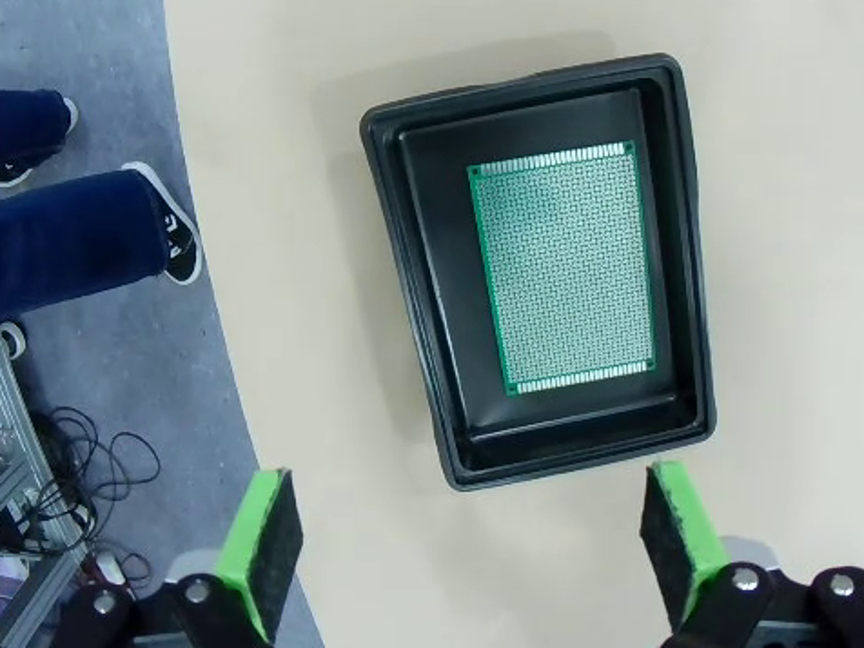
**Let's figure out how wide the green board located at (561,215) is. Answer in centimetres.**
Roughly 8 centimetres

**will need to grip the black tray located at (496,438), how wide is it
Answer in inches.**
Roughly 5 inches

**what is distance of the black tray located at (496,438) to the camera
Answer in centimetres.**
Roughly 33 centimetres

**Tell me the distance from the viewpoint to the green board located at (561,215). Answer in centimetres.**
Roughly 30 centimetres

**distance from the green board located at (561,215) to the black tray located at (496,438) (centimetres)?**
Roughly 12 centimetres

